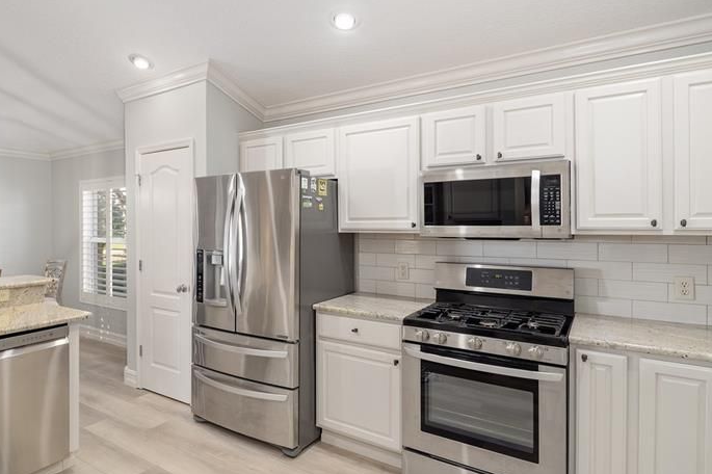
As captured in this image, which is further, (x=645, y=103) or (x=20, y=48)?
(x=20, y=48)

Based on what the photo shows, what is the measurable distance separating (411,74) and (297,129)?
3.03ft

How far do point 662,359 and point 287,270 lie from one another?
6.34 feet

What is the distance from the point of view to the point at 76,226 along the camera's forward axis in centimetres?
577

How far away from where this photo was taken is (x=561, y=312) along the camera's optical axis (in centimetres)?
291

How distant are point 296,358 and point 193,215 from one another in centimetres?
133

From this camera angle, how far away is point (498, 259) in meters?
3.16

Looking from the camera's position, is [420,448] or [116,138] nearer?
[420,448]

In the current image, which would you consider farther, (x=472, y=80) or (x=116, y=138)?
(x=116, y=138)

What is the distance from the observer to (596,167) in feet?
8.67

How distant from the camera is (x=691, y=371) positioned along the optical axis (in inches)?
86.2

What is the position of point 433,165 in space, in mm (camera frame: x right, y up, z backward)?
(475, 459, -3012)

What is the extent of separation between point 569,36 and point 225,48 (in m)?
2.22

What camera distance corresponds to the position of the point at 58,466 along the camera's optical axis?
2482 mm

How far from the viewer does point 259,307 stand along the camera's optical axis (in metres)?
2.98

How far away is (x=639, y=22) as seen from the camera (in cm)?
279

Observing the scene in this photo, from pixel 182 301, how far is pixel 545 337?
2595 mm

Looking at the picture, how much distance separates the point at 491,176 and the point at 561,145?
0.39 metres

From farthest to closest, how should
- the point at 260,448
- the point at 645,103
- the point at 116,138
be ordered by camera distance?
1. the point at 116,138
2. the point at 260,448
3. the point at 645,103

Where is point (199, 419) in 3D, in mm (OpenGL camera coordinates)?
(-1190, -1371, -3262)

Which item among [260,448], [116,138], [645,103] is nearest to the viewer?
[645,103]

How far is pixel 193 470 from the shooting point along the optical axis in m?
2.66

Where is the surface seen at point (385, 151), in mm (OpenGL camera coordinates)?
(175, 586, -3144)
